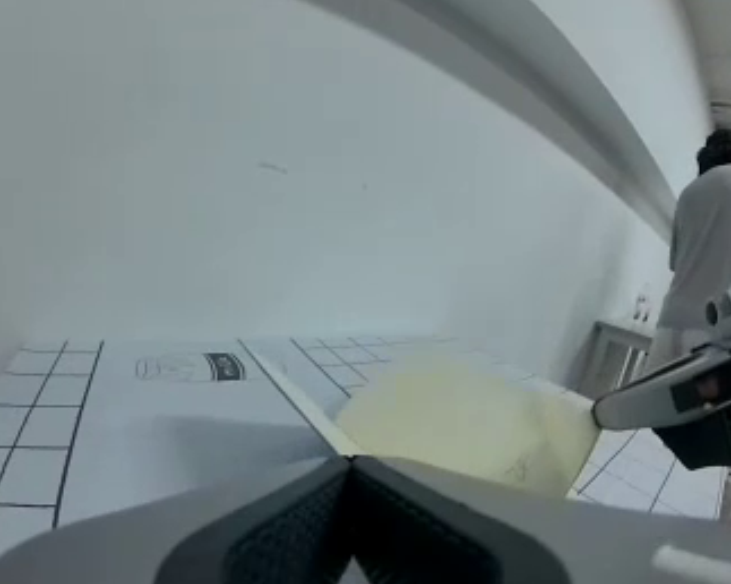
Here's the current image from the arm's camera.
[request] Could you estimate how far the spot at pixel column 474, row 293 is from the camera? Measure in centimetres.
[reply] The z-distance from the camera to the spot at pixel column 474, row 293 is 83.8 centimetres.
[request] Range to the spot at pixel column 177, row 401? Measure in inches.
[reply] The camera sees the spot at pixel column 177, row 401 at a depth of 12.7 inches.
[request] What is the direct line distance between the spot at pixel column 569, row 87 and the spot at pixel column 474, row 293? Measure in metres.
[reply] The distance separating the spot at pixel column 569, row 87 and the spot at pixel column 474, row 293 is roughly 0.654 metres.
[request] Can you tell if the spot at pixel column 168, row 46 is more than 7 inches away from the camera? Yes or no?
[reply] yes
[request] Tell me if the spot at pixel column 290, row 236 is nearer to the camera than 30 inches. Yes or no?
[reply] yes
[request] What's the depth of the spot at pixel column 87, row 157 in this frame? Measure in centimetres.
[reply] The distance from the camera to the spot at pixel column 87, row 157 is 34.8 centimetres.
